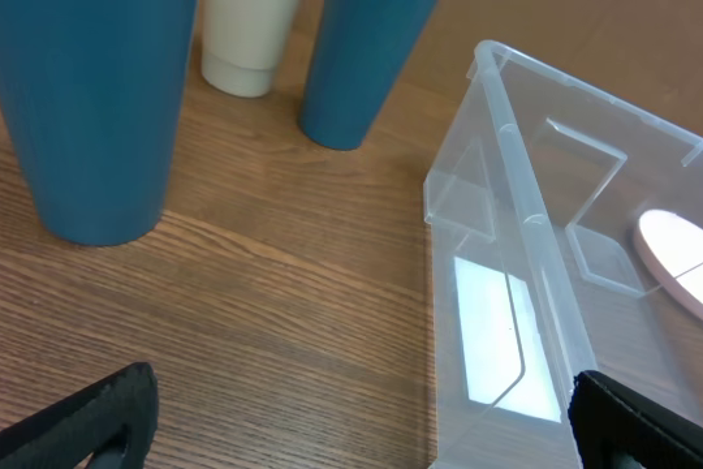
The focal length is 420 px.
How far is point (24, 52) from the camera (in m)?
0.154
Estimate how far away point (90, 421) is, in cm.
7.3
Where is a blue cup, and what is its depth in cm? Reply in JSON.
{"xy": [370, 28], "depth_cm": 31.9}
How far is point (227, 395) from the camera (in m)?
0.216
